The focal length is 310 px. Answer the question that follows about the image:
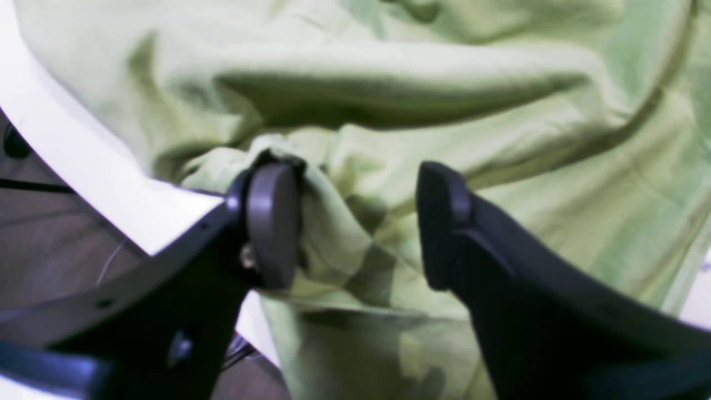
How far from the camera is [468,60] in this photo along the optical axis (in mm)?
134

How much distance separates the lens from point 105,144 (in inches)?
6.98

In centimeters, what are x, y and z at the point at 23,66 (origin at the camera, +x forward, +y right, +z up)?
(18.3, -20.6, 8.3)

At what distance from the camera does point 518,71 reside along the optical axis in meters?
0.13

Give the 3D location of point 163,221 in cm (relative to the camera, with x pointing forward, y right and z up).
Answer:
(17.1, -10.9, -1.2)

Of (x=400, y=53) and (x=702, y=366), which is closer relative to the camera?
(x=702, y=366)

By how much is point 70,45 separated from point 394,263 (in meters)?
0.20

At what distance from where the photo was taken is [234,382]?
85.2 centimetres

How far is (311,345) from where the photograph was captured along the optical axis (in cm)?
14.0

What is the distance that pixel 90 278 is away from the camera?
1.00m

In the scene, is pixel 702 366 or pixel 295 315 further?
pixel 295 315

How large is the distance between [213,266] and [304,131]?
96 mm

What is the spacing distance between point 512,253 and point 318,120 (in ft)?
0.38

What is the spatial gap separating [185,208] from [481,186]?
15.7 centimetres

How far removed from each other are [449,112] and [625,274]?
0.11 metres

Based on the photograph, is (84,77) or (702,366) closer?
(702,366)

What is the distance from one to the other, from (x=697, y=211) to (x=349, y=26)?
0.621ft

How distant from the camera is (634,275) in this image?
0.452ft

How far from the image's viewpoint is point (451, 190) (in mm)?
81

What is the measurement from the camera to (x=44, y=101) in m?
0.18

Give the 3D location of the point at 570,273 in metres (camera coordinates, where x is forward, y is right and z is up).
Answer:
(0.058, 0.041, -0.014)
